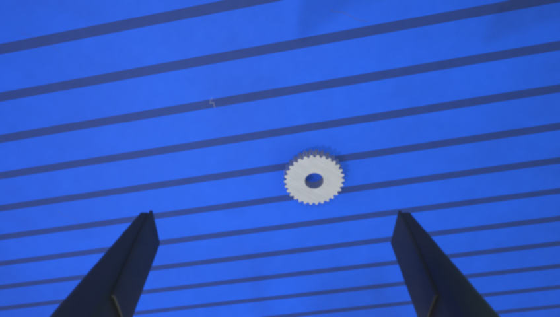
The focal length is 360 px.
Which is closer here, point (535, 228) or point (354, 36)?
point (354, 36)

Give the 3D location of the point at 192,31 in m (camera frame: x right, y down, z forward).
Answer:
(-0.049, -0.071, 0.202)

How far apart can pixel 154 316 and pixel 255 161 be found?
19.5 cm

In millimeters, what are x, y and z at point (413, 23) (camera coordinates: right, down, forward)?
(73, -74, 199)

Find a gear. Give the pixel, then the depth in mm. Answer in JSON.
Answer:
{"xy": [314, 166], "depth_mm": 237}

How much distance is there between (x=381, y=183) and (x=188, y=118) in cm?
13.9

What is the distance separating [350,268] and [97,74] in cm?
23.4

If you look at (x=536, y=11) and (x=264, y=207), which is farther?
(x=264, y=207)

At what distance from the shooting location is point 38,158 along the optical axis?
0.805ft

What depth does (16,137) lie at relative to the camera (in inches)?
9.34

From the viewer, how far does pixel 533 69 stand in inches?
8.32

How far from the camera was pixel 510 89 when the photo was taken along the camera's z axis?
21.8cm

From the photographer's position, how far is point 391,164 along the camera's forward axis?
9.69 inches

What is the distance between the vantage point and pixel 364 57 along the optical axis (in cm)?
20.8

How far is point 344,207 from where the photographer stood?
266 millimetres

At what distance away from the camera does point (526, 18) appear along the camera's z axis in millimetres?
197

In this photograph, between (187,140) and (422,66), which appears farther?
(187,140)
